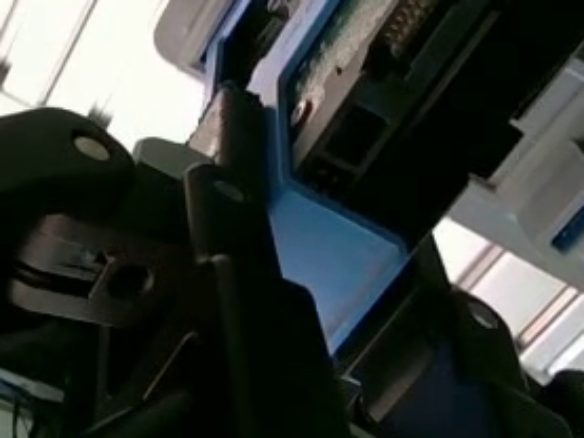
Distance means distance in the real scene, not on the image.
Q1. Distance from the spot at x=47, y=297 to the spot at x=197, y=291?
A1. 0.022 metres

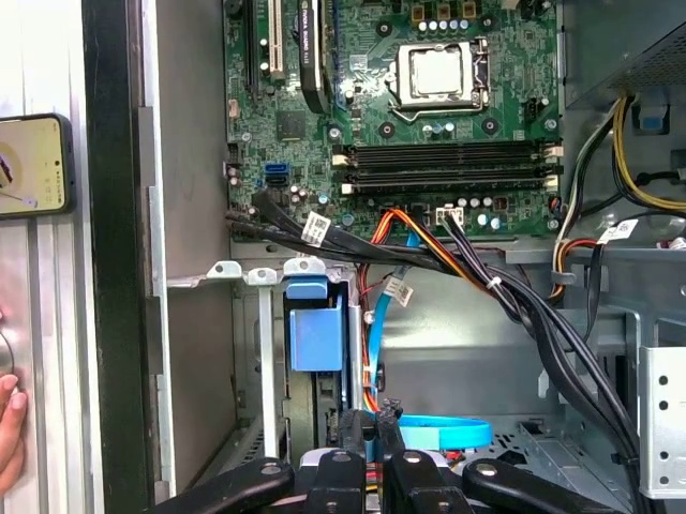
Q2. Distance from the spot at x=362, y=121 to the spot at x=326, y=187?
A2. 0.056 metres

